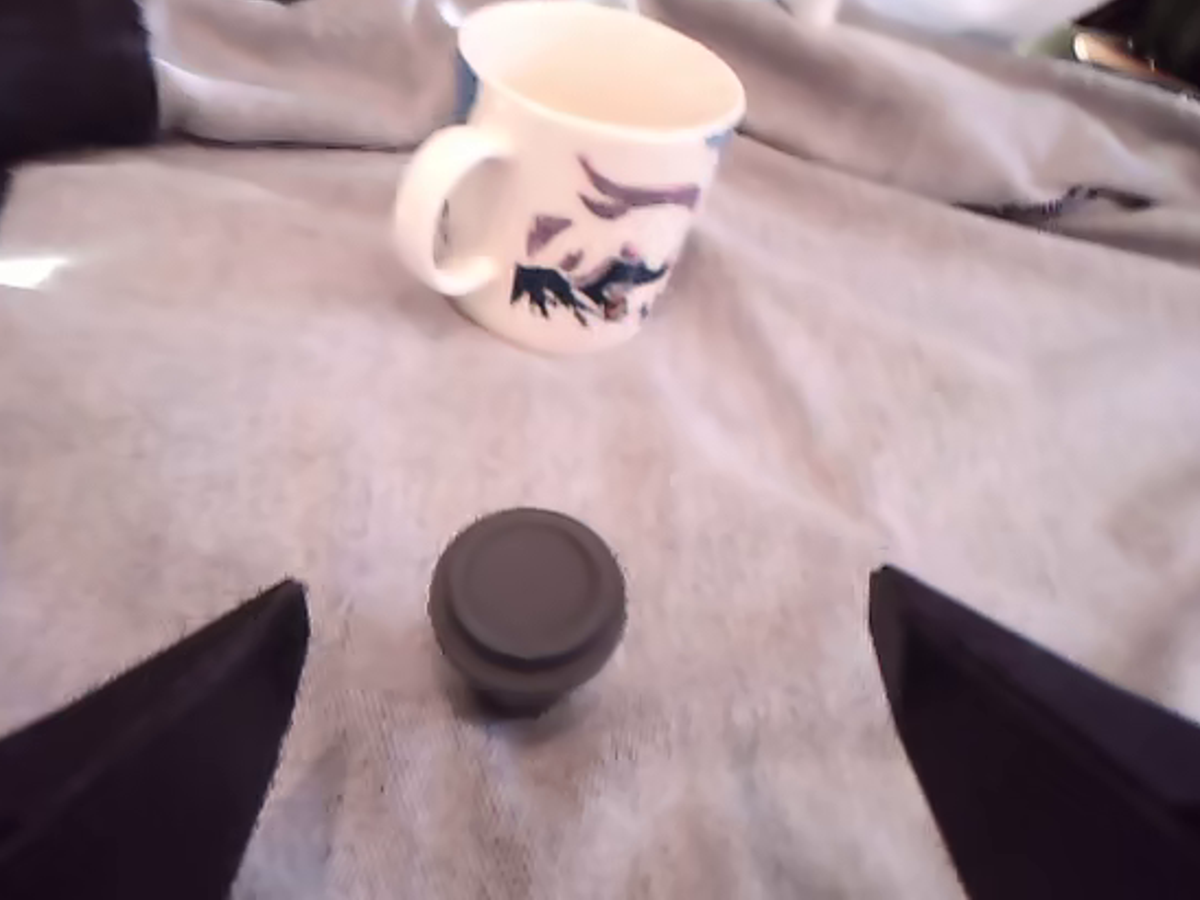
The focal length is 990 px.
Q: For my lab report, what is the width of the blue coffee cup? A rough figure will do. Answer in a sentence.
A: The blue coffee cup is roughly 7 cm across.
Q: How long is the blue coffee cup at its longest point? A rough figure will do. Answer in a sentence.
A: Measured end to end, the blue coffee cup is approximately 10 cm.
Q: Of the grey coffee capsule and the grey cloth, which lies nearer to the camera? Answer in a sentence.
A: Comparing how far the grey coffee capsule and the grey cloth are from the camera, the nearer is the grey coffee capsule.
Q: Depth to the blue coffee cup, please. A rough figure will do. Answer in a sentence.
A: The image puts the blue coffee cup at a depth of 25 cm.
